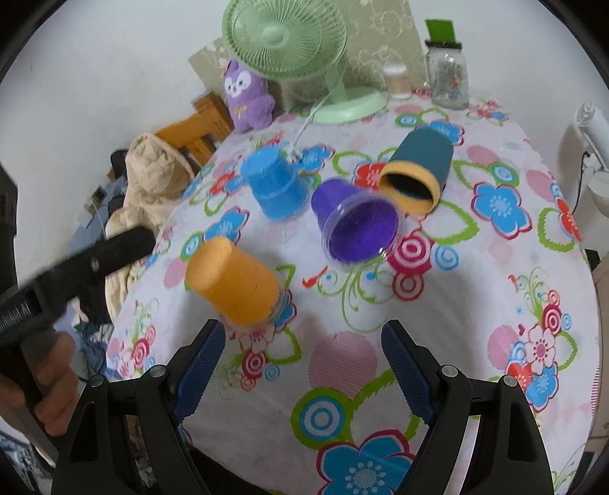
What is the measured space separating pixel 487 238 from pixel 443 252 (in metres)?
0.056

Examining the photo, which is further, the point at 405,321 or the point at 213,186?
the point at 213,186

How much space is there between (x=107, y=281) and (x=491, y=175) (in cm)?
84.0

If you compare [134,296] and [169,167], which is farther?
[169,167]

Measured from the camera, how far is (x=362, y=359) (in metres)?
0.176

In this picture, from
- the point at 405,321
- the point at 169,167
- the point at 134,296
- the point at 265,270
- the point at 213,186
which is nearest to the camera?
the point at 405,321

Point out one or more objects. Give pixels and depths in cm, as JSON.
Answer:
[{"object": "purple cup", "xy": [357, 221], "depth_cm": 24.0}]

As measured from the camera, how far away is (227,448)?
0.546 feet

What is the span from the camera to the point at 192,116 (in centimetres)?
58.6

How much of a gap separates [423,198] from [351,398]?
215mm

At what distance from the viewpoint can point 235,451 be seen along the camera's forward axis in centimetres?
16.3

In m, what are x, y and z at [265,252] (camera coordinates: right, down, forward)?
(-0.044, -0.009, 0.282)

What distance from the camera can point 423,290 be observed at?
18.6 centimetres

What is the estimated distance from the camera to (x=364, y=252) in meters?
0.225

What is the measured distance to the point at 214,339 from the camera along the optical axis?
3.97 inches

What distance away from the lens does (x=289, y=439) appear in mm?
158

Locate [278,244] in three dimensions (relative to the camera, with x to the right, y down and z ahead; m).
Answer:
(-0.029, -0.019, 0.281)

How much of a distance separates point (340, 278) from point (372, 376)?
0.099m
